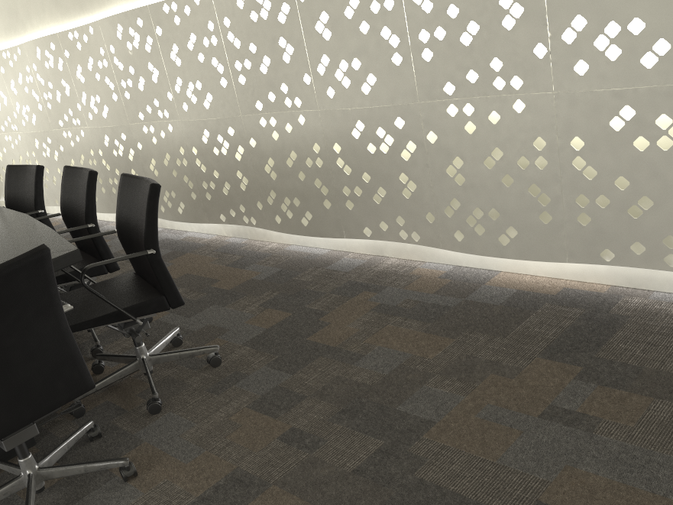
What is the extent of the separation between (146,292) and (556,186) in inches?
60.9

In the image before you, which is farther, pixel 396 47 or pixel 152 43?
pixel 152 43

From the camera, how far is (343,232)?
3420 mm

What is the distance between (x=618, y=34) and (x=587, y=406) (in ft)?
3.84

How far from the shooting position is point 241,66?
3588mm

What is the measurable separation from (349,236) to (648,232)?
4.82 feet

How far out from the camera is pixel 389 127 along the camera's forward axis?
9.65 ft

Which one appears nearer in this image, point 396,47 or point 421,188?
point 396,47

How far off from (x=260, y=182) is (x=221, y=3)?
0.93m

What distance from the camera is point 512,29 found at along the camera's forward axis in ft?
7.91

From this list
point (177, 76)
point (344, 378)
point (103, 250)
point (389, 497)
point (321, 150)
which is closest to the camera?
point (389, 497)

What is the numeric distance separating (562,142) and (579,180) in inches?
5.9

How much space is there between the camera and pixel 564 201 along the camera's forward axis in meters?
2.51

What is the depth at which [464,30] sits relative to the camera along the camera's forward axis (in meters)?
2.54

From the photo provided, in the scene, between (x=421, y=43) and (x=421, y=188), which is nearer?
(x=421, y=43)

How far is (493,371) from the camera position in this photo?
2174mm

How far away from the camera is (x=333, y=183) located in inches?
131

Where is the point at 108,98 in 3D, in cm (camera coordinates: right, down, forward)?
(-150, -102, 450)

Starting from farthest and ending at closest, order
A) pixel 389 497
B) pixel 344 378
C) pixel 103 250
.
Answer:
pixel 103 250
pixel 344 378
pixel 389 497

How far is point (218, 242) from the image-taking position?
4.20 m

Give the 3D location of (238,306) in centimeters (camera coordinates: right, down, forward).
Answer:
(-45, 25, 314)

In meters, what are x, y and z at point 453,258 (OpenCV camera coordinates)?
(0.53, 0.03, 3.08)

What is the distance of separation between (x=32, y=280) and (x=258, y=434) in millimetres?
813
